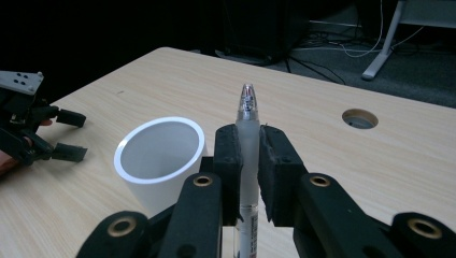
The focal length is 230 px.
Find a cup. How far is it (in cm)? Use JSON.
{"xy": [160, 161], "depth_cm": 27.2}
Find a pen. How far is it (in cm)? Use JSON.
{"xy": [247, 151], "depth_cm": 9.3}
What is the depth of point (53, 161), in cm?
36.0
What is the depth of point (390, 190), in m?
0.262
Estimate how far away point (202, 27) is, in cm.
172.3
